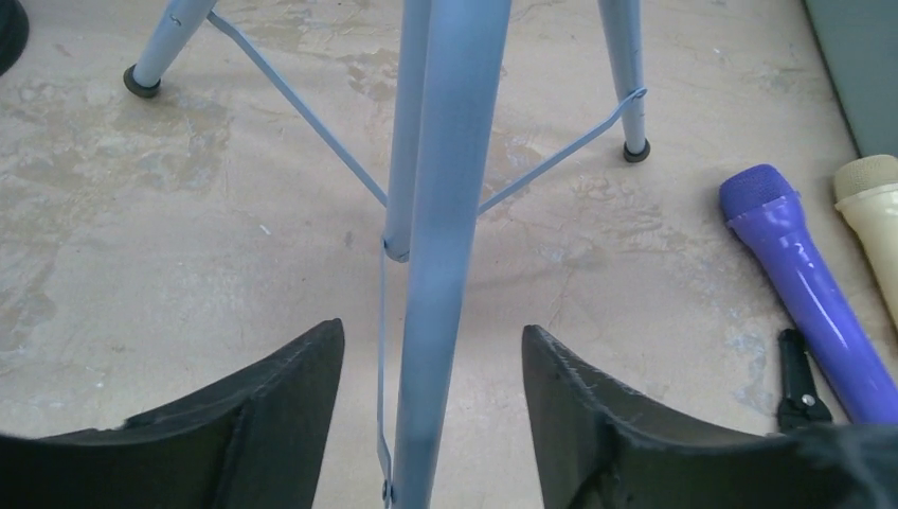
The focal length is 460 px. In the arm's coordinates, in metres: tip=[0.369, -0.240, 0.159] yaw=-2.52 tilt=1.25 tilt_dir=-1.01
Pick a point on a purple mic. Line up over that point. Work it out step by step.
Purple mic: pixel (758, 198)
Going straight down, the gripper lands at: (432, 332)
Offset right in the image ≈ 0.246 m
Offset up in the image ≈ 0.131 m
Image right, in the arm's axes = (cos(yaw), sin(yaw)) = (cos(-2.52), sin(-2.52)) = (-0.813, -0.582)
Image up, in the arm's axes = (-sin(yaw), cos(yaw)) = (0.582, -0.813)
Move = offset right × image right + offset up × image up = 0.246 × (-0.813, -0.582) + 0.131 × (0.582, -0.813) = (-0.124, -0.250) m
New position = tip + move = (0.369, -0.240) + (-0.124, -0.250) = (0.245, -0.490) m
Length of the move = √((-0.124)² + (-0.250)²) = 0.279 m
Lined up before the move (within 0.02 m)? 0.279 ≥ 0.02, so no
